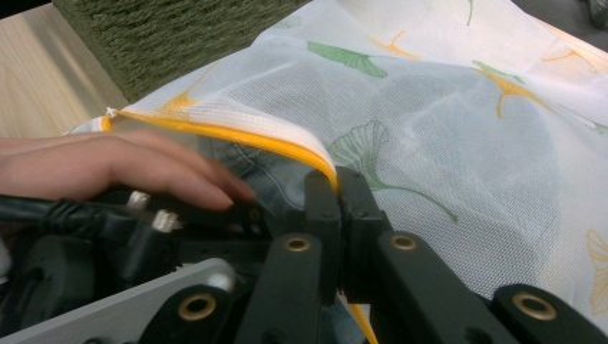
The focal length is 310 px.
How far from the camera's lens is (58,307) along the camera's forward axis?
0.078 m

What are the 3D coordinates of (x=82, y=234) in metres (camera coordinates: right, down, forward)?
(-0.064, 0.018, 0.090)

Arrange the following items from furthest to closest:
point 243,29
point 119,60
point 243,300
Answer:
point 243,29
point 119,60
point 243,300

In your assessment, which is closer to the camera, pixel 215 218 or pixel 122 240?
pixel 122 240

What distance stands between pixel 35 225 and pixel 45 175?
0.083ft

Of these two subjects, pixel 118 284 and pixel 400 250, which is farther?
pixel 118 284

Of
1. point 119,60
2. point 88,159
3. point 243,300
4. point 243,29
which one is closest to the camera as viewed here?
point 243,300

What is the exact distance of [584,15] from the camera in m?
1.514

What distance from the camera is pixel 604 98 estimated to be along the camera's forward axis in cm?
31.6

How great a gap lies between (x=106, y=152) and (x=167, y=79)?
0.582ft

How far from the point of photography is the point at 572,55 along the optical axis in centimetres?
35.1

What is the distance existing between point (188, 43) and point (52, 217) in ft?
0.711

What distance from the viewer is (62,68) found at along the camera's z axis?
1.081 feet

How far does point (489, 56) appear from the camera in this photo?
34.5 cm

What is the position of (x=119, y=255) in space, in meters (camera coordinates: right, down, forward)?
(-0.053, 0.024, 0.090)

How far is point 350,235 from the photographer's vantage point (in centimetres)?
8.0

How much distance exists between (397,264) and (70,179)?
112mm

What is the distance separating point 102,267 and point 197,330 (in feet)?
0.183

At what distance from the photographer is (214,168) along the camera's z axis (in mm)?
141

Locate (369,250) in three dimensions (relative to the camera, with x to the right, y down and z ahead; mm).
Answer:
(17, 20, 78)

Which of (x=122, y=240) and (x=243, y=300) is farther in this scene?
(x=122, y=240)

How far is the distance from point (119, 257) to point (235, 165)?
70 millimetres

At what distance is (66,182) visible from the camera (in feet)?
0.356
